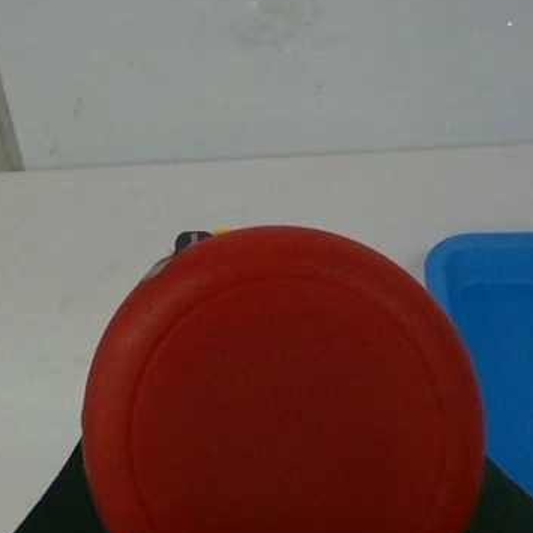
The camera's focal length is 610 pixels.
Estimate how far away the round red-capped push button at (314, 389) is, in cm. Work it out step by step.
True span ~ 3.8 cm
Endpoints: (86, 389), (478, 389)
Apparent span = 478 - 86 = 392 px
Depth = focal length * true span / apparent span = 610 * 3.8 / 392 = 5.9 cm
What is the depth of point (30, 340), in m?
0.512
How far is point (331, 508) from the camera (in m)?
0.062
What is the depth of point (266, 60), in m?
0.610
